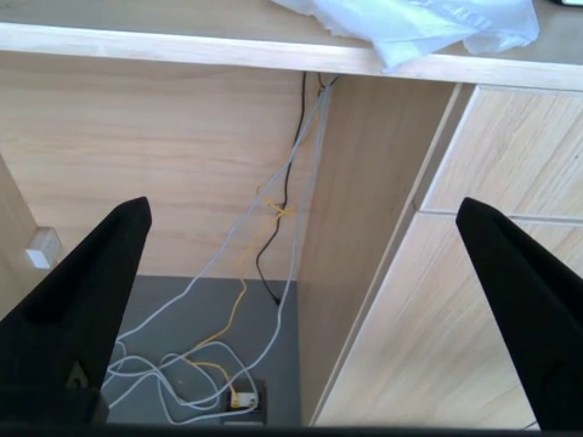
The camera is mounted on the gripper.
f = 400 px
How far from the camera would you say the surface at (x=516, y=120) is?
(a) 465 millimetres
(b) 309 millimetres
(b) 309 millimetres
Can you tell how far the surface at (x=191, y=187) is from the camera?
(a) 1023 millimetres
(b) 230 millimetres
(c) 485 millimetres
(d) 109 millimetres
(a) 1023 millimetres
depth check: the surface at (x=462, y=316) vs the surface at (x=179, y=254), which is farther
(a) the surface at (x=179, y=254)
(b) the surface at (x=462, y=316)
(a) the surface at (x=179, y=254)
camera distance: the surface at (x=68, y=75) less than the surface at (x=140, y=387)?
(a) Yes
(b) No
(a) Yes
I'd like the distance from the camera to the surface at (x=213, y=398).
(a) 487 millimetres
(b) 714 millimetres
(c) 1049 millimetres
(c) 1049 millimetres
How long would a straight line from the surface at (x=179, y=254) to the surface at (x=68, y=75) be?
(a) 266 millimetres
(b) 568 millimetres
(b) 568 millimetres
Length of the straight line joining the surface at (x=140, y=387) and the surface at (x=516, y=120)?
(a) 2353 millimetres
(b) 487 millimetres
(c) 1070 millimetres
(c) 1070 millimetres
